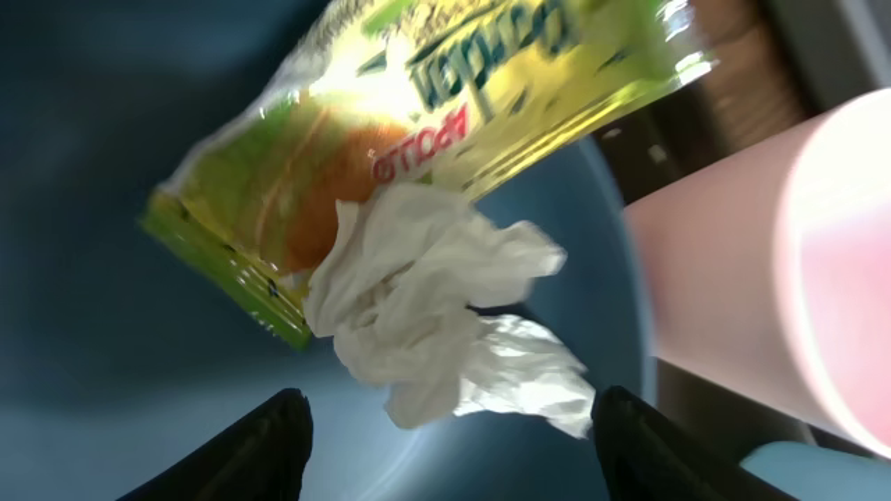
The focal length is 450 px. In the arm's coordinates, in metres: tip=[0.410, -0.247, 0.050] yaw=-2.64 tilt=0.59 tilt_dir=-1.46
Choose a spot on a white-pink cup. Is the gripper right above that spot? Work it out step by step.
White-pink cup: pixel (762, 235)
Going straight down, the gripper lands at: (426, 391)
Error right in the image ~ 0.056 m
Error up in the image ~ 0.036 m
Image right, in the arm's axes = (cos(yaw), sin(yaw)) = (cos(-2.64), sin(-2.64)) = (-0.877, -0.481)
Image up, in the arm's axes = (-sin(yaw), cos(yaw)) = (0.481, -0.877)
Move = error right * image right + error up * image up = 0.056 * (-0.877, -0.481) + 0.036 * (0.481, -0.877) = (-0.032, -0.059) m
New position = tip + move = (0.410, -0.247) + (-0.032, -0.059) = (0.378, -0.306) m
Length of the move = sqrt((-0.032)**2 + (-0.059)**2) = 0.067 m
Lined up (within 0.02 m)? 0.067 >= 0.02, so no
